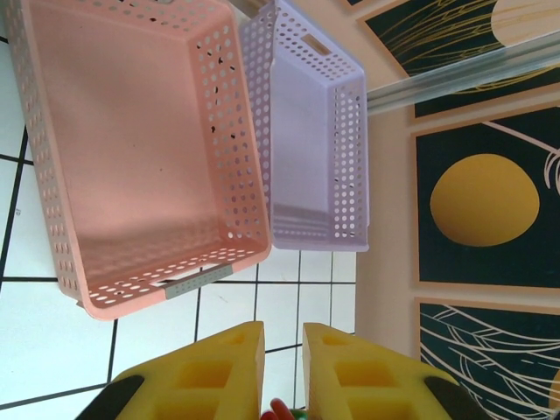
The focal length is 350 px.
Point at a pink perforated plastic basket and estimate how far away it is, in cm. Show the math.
Location: (135, 100)
Edges: (35, 164), (250, 121)
Span in the image = sqrt((250 - 35)^2 + (164 - 121)^2) = 219 px
True span: about 21.3 cm
Distance from the camera = focal length * true span / span in the image = 350 * 21.3 / 219 = 34.0 cm
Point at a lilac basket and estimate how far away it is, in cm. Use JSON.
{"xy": [306, 83], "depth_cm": 62.7}
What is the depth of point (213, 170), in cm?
43.8
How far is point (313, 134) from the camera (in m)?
0.631
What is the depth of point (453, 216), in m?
0.675
